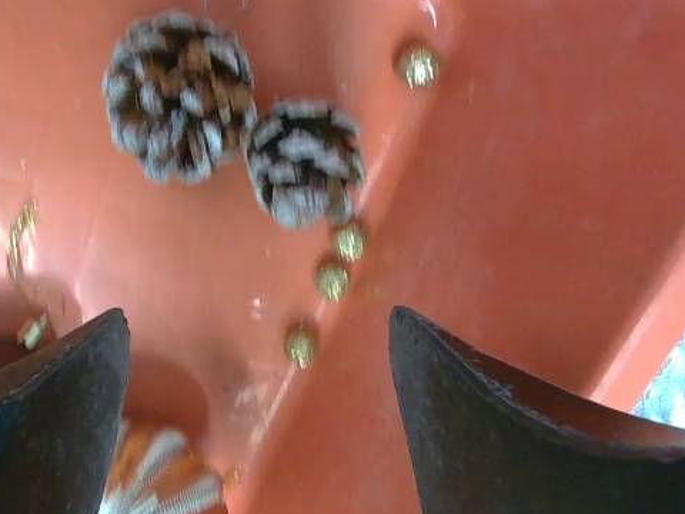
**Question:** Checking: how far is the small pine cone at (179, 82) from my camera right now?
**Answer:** It's about 147 mm away.

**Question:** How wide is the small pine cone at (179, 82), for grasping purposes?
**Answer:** Just about 41 mm.

